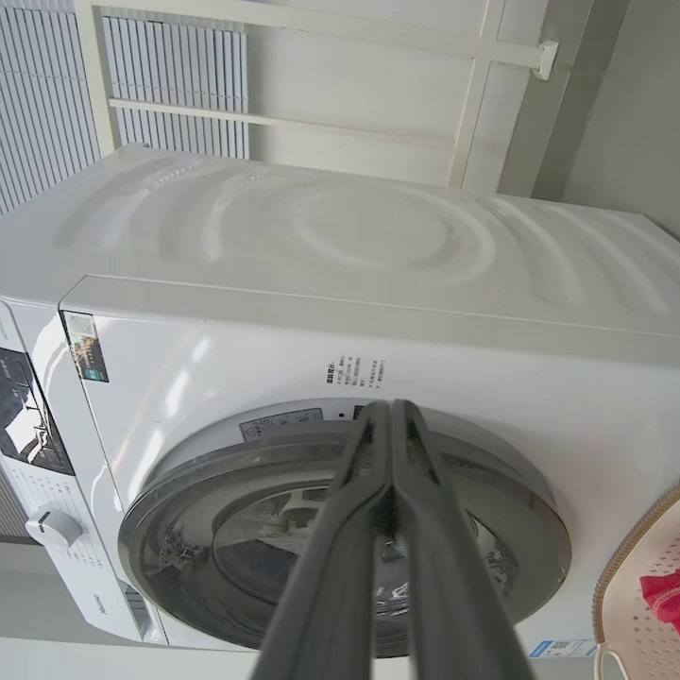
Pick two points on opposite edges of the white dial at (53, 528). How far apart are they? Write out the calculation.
Physical size ≈ 5.7 cm
Opposite edges: (32, 514), (73, 542)
Size in pixels = √((73 - 32)² + (542 - 514)²) = 50 px
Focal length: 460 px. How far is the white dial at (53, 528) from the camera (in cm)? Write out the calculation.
Distance = focal length × physical size / size in pixels = 460 × 5.7 / 50 = 52.4 cm
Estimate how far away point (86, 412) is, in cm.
43.2
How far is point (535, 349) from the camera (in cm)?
38.6
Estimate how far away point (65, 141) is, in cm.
118.5
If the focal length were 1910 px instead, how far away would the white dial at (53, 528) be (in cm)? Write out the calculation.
Distance = focal length × physical size / size in pixels = 1910 × 5.7 / 50 = 217.7 cm
